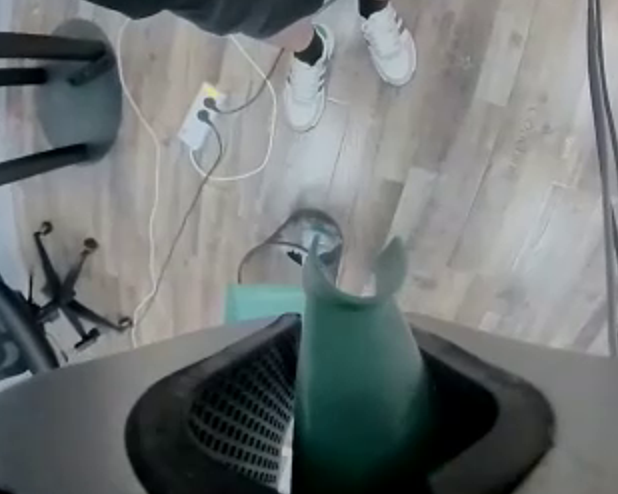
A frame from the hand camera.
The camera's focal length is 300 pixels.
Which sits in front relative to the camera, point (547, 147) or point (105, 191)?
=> point (547, 147)
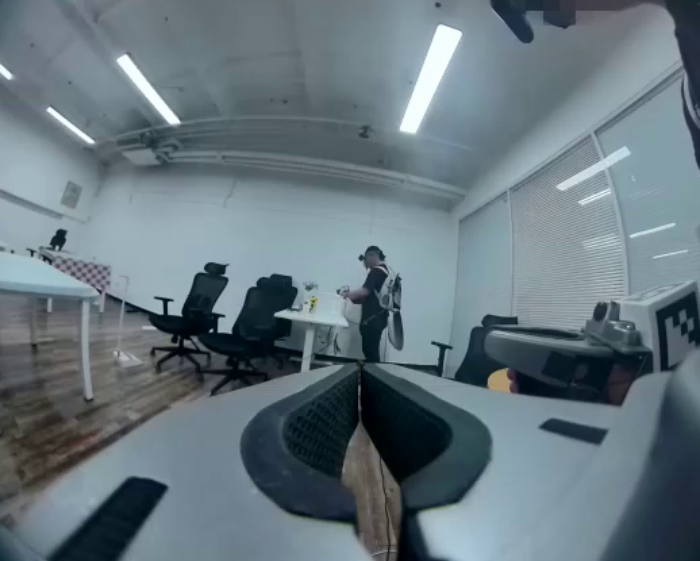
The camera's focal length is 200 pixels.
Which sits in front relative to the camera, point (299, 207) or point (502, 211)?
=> point (502, 211)
